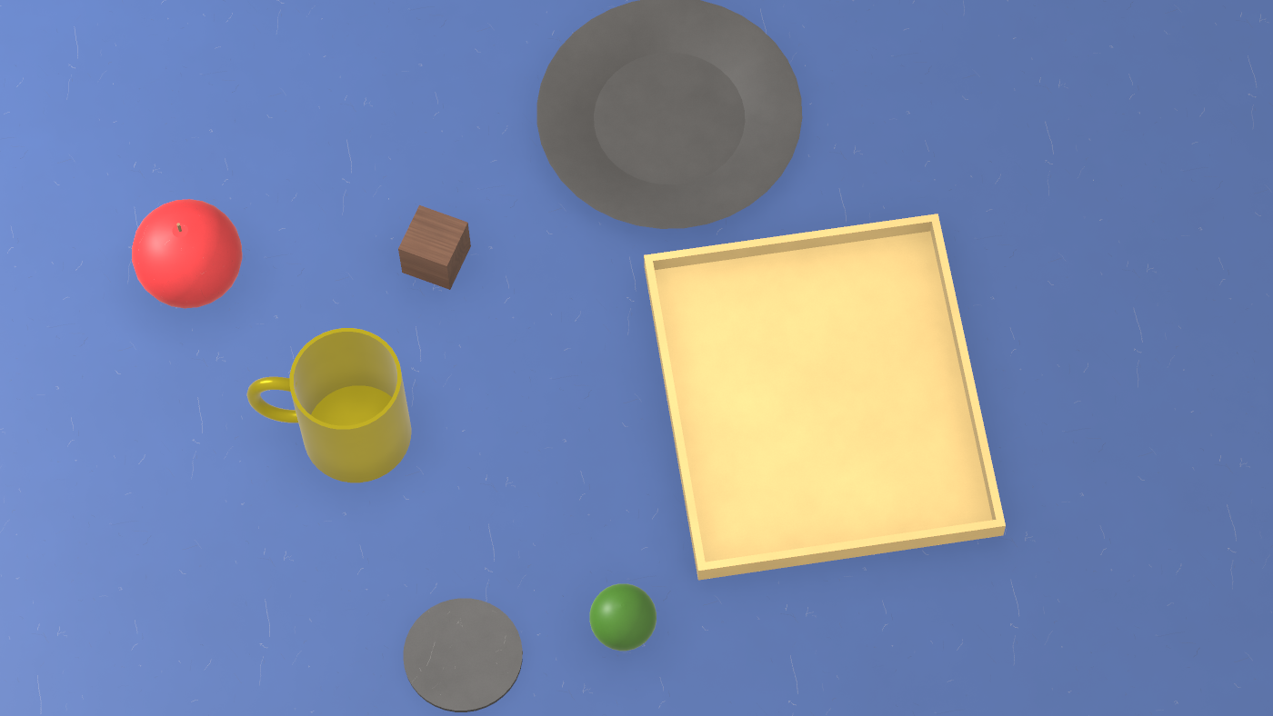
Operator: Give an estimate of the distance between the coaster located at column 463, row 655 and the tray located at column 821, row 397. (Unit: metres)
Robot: Straight line: 0.34 meters.
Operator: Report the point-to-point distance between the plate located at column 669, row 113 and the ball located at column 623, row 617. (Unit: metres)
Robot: Close to 0.45 meters.
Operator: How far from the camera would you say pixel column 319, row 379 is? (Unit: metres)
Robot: Somewhere near 2.47 meters.
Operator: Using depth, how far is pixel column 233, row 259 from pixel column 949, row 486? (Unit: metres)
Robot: Close to 0.57 meters.
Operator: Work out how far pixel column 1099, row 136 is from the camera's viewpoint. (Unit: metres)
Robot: It's 2.60 meters away.
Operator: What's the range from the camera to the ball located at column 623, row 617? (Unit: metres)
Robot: Maybe 2.38 meters.
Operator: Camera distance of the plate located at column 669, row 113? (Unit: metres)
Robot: Its depth is about 2.61 meters.
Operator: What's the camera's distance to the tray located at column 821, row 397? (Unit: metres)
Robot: I'd estimate 2.50 meters.
